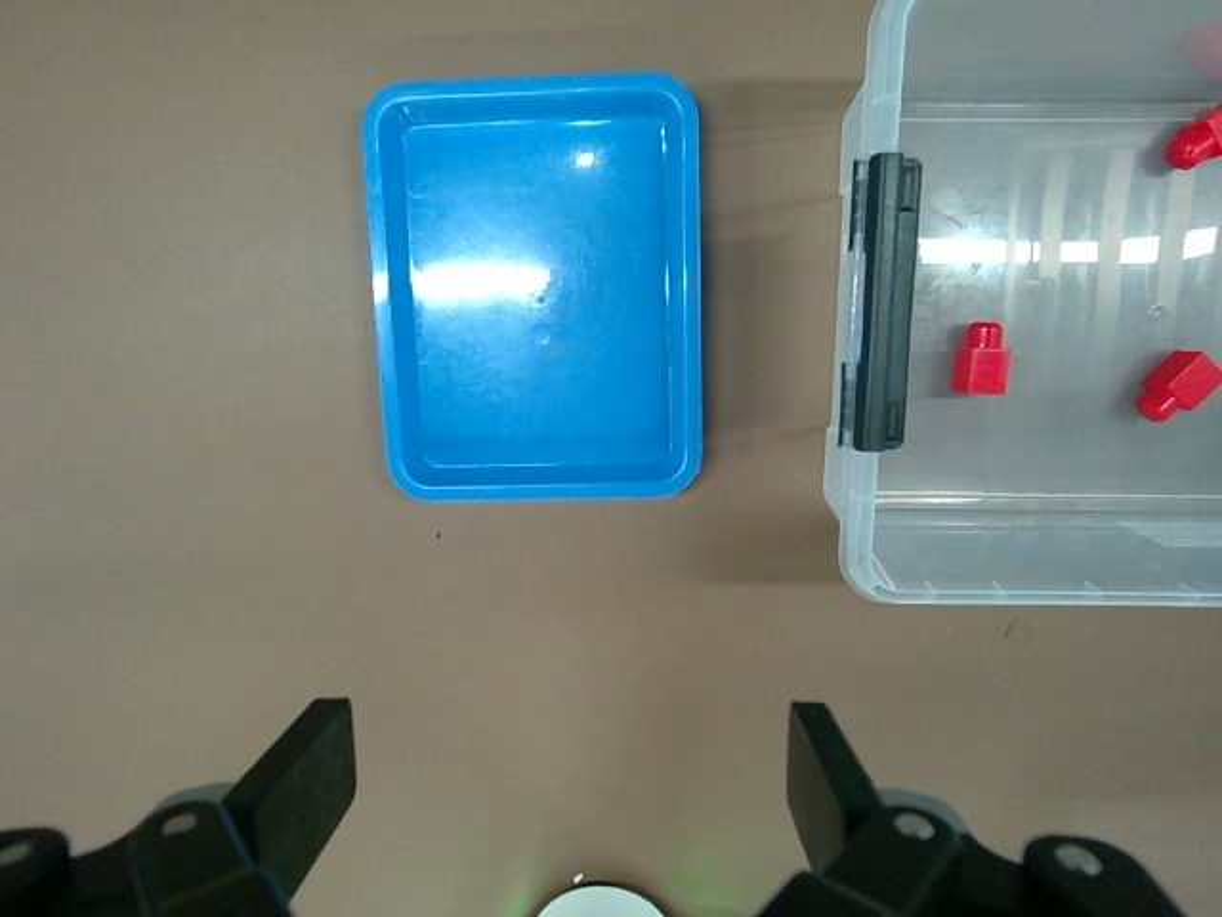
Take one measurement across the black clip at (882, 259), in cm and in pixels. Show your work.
Real size ≈ 17.7 cm
Edge pixels: (873, 452), (888, 154)
Size in pixels = √((888 - 873)² + (452 - 154)²) = 298 px
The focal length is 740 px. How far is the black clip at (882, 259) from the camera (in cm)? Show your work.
Depth = focal length · real size / size in pixels = 740 · 17.7 / 298 = 44.0 cm
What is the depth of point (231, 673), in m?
0.693
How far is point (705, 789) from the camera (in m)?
0.703
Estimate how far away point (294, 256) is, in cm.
62.2
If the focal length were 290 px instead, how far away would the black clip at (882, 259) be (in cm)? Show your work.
Depth = focal length · real size / size in pixels = 290 · 17.7 / 298 = 17.2 cm
